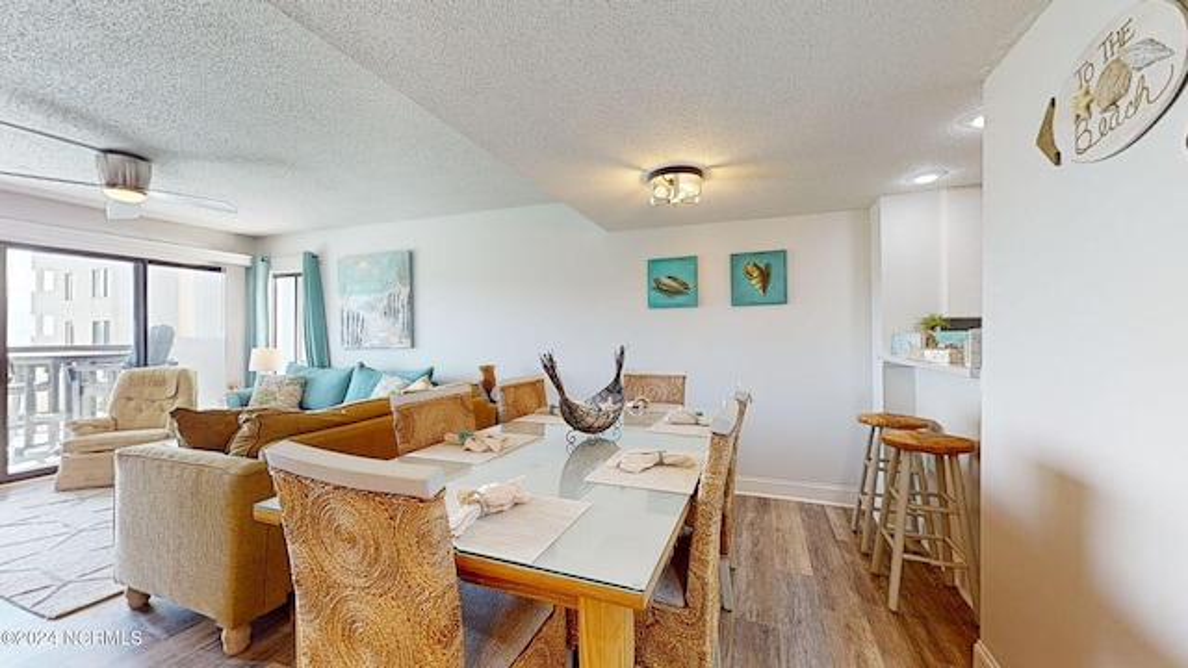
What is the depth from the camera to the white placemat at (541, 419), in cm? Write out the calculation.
Opposite edges: (515, 418), (564, 423)
Actual size across the view ≈ 27.4 cm
Size in the image = sqrt((564 - 515)^2 + (423 - 418)^2) = 49 px
Focal length ≈ 430 px
Depth = focal length * actual size / size in the image = 430 * 27.4 / 49 = 240.4 cm
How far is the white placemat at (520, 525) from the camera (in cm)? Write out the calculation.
Opposite edges: (471, 553), (581, 501)
Actual size across the view ≈ 29.5 cm
Size in the image = sqrt((581 - 471)^2 + (553 - 501)^2) = 122 px
Depth = focal length * actual size / size in the image = 430 * 29.5 / 122 = 104.0 cm
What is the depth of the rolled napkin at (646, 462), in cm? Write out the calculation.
Opposite edges: (607, 463), (694, 458)
Actual size across the view ≈ 31.1 cm
Size in the image = sqrt((694 - 607)^2 + (463 - 458)^2) = 87 px
Depth = focal length * actual size / size in the image = 430 * 31.1 / 87 = 153.7 cm
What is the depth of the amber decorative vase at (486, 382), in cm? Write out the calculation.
Opposite edges: (487, 363), (489, 400)
Actual size across the view ≈ 32.2 cm
Size in the image = sqrt((489 - 487)^2 + (400 - 363)^2) = 37 px
Depth = focal length * actual size / size in the image = 430 * 32.2 / 37 = 374.2 cm
